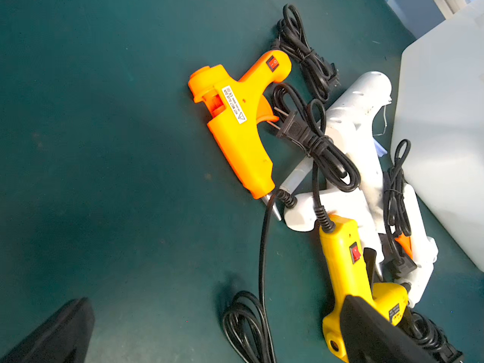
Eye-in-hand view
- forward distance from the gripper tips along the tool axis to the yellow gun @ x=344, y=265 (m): 0.076
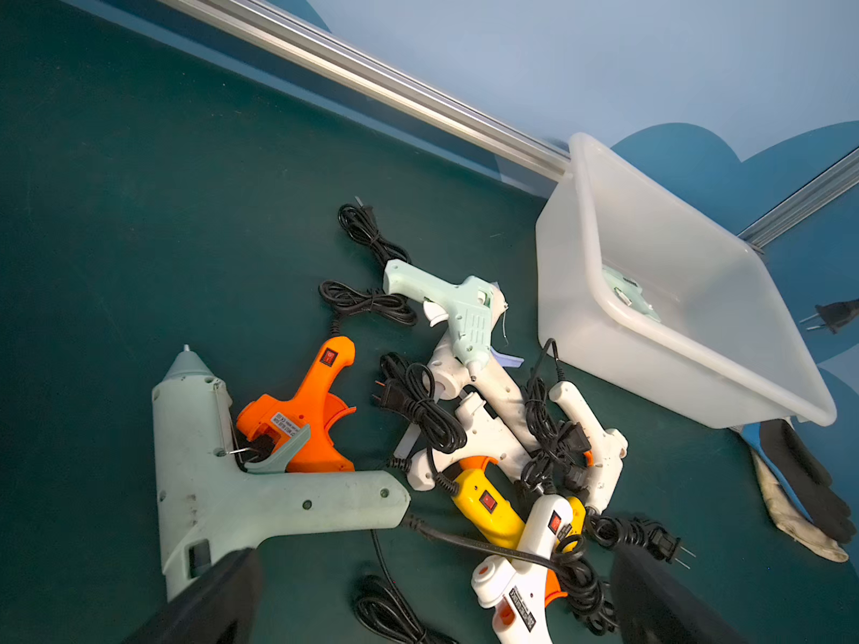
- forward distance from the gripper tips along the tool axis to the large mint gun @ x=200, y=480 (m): 0.087
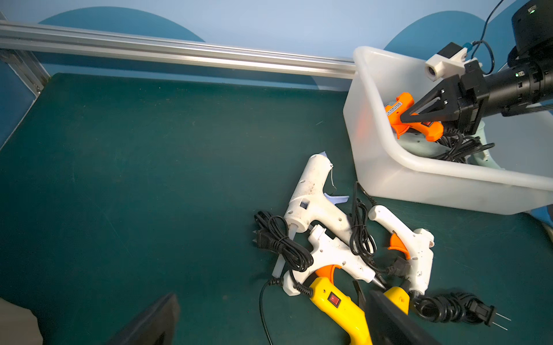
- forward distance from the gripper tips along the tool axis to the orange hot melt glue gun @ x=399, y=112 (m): 0.310
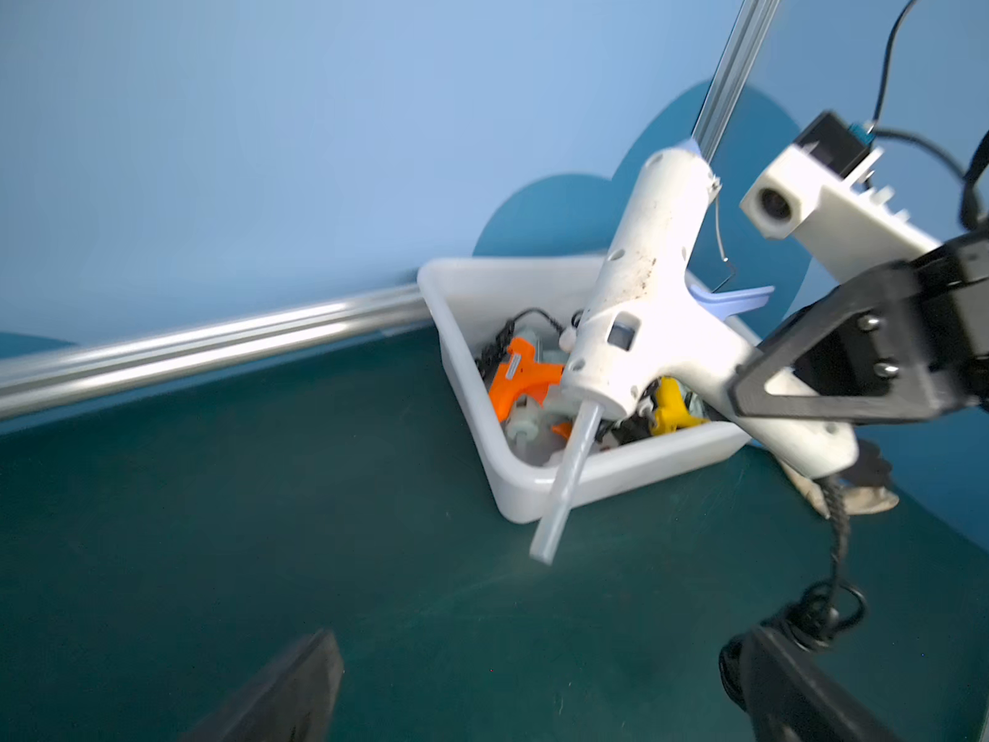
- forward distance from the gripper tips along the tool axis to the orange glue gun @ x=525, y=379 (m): 0.339
